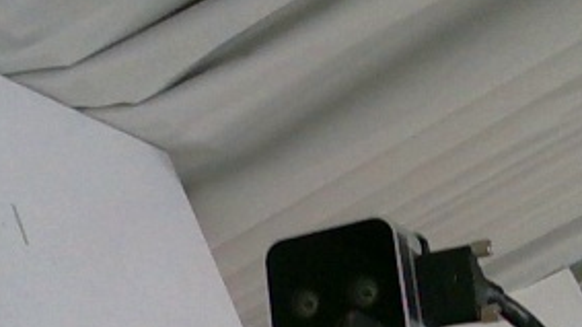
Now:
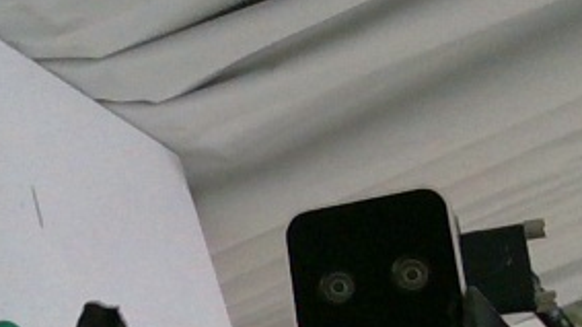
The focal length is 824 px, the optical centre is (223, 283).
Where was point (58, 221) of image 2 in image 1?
[44, 235]
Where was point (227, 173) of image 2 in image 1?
[220, 165]
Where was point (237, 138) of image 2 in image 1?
[224, 129]
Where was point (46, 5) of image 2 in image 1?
[6, 18]
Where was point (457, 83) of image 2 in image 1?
[442, 46]
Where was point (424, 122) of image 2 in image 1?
[413, 90]
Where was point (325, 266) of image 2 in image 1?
moved
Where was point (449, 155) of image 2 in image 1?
[443, 120]
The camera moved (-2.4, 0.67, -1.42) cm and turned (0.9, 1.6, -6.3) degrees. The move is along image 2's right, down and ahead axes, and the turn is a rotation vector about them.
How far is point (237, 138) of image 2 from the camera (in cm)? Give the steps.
Match in image 1: (224, 129)
Lens distortion: small
With the camera's turn undone = (224, 129) rotated by (-0.9, -1.6, 6.3) degrees = (217, 142)
Parallax in x = 217 - 237 = -20 px
Pixels from centre = 217 - 223 = -6 px
Depth = (focal length × move right - pixels from centre × move ahead) / parallax = (824 × (-2.4) - (-6) × (-1.42)) / (-20) = (-1977.6 - 8.52) / (-20) = -1986.12 / (-20) = 99.3 cm
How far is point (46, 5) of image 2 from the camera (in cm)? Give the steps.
Match in image 1: (6, 18)
Lens distortion: small
With the camera's turn undone = (6, 18) rotated by (-0.9, -1.6, 6.3) degrees = (12, 7)
Parallax in x = 12 - 46 = -34 px
Pixels from centre = 12 - 223 = -211 px
Depth = (focal length × move right - pixels from centre × move ahead) / parallax = (824 × (-2.4) - (-211) × (-1.42)) / (-34) = (-1977.6 - 299.62) / (-34) = -2277.22 / (-34) = 67.0 cm
